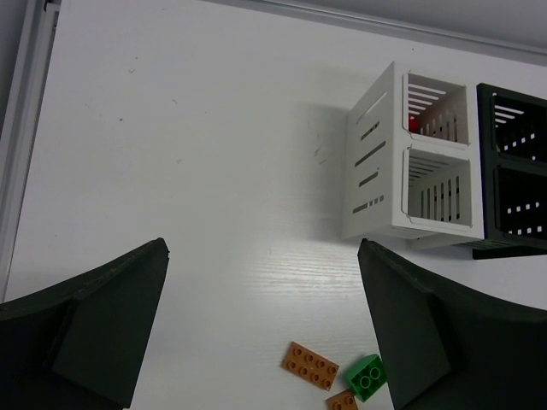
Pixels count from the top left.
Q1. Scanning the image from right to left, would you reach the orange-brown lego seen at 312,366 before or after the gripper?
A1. before

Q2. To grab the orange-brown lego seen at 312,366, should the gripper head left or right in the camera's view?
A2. right

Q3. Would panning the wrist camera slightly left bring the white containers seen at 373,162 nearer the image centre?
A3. no

